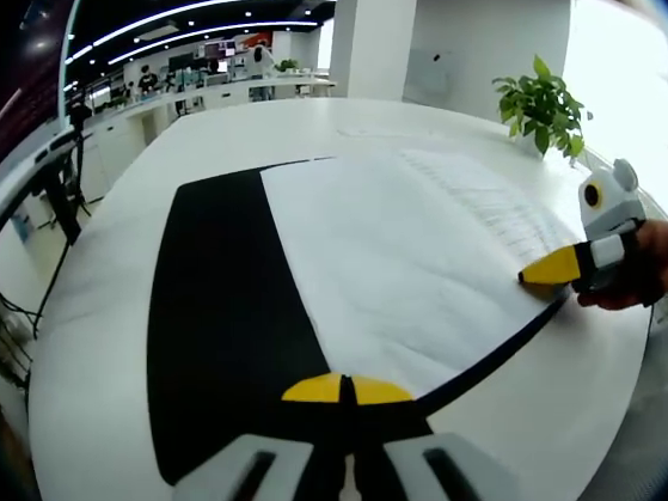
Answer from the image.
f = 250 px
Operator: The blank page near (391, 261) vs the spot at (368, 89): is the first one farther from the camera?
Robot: nope
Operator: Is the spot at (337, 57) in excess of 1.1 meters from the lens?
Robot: yep
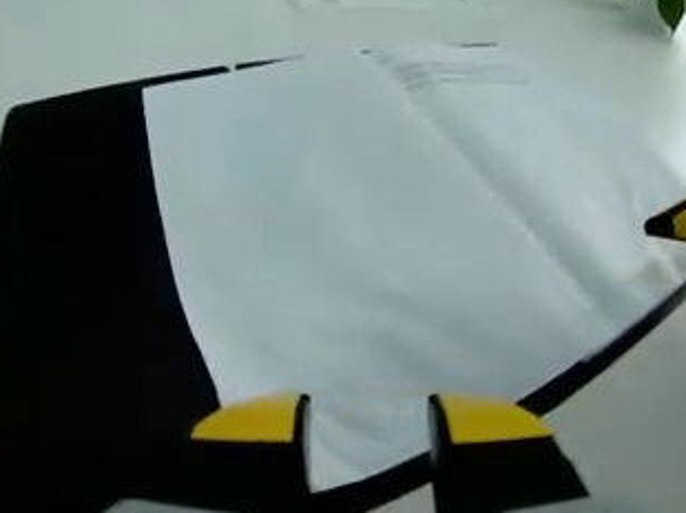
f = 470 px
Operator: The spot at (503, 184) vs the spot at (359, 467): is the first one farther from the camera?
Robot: yep
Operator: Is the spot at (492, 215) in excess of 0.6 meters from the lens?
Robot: nope
